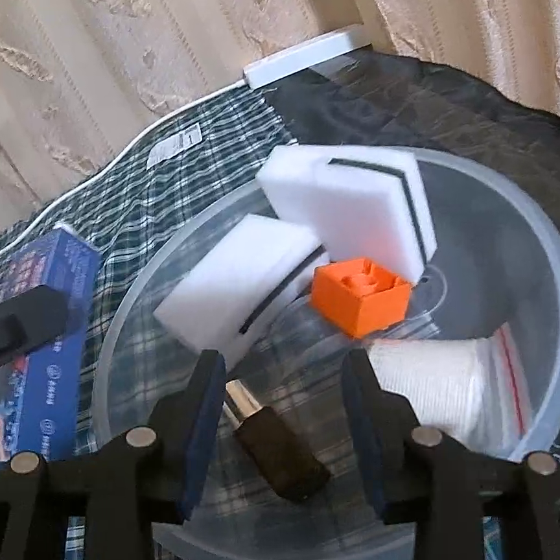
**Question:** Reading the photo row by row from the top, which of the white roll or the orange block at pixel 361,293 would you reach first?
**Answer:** the orange block

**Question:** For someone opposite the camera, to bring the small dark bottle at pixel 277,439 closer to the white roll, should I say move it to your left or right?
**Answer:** left

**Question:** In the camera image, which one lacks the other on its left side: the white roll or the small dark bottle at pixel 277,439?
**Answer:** the small dark bottle

